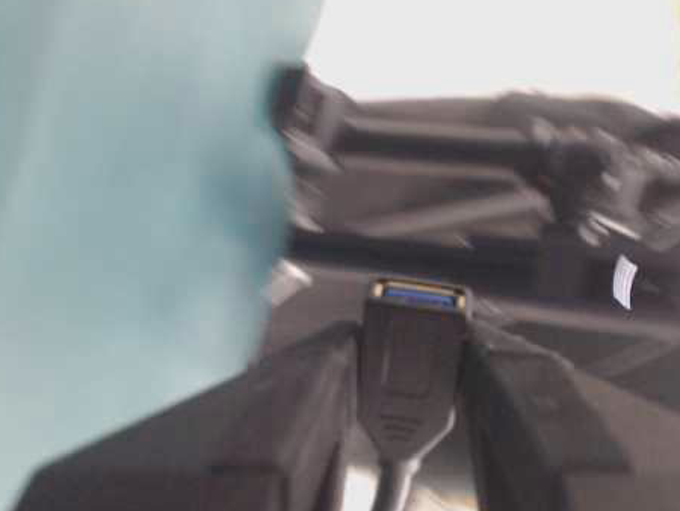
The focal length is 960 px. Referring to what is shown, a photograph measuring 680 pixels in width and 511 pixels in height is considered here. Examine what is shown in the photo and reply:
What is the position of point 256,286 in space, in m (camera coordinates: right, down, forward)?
(-0.042, 0.016, 0.486)

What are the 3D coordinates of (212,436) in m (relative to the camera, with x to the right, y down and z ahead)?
(-0.012, 0.017, 0.091)

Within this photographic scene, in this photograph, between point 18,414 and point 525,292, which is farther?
point 525,292

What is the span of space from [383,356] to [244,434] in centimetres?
6.6

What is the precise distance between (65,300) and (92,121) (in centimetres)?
6.7

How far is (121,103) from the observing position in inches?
14.85

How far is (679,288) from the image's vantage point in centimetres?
40.6

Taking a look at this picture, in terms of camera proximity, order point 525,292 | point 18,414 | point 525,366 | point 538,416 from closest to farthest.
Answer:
1. point 538,416
2. point 525,366
3. point 18,414
4. point 525,292

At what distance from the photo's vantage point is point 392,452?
161 mm

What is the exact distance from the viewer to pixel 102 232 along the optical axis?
1.244 feet

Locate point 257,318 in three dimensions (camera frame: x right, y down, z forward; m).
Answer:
(-0.042, 0.032, 0.495)

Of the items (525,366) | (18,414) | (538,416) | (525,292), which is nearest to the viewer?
(538,416)

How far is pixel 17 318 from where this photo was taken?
0.342 m

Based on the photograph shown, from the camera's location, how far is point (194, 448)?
88mm

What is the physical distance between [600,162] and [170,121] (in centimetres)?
21.6

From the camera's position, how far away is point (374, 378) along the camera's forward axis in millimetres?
157

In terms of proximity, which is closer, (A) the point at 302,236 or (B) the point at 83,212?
(B) the point at 83,212

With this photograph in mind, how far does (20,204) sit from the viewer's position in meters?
0.336

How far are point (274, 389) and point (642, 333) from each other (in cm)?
33.4

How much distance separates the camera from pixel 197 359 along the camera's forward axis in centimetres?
45.3

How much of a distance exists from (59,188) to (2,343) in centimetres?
5.9

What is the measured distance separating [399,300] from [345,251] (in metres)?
0.316

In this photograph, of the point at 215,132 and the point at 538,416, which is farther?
the point at 215,132
